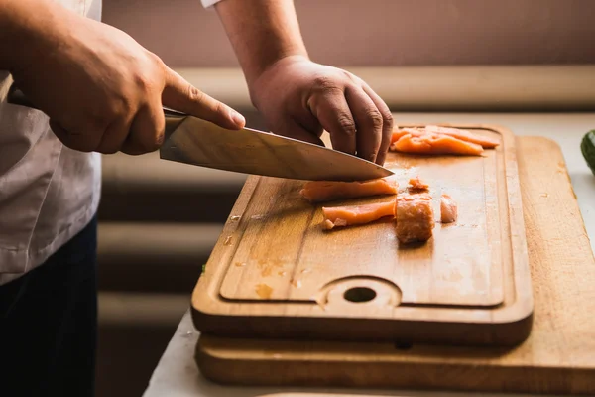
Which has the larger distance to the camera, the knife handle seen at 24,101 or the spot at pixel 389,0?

the spot at pixel 389,0

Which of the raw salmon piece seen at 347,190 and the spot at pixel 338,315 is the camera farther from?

the raw salmon piece seen at 347,190

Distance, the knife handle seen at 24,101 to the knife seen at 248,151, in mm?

about 193 millimeters

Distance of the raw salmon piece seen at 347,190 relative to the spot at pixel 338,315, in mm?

about 207 millimeters

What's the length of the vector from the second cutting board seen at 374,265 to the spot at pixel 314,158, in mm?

about 137 millimeters

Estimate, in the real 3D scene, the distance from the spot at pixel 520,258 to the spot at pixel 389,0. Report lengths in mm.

about 514 millimeters

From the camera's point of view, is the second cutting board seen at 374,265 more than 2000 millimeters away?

no

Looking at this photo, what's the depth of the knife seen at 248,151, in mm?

about 940 millimeters

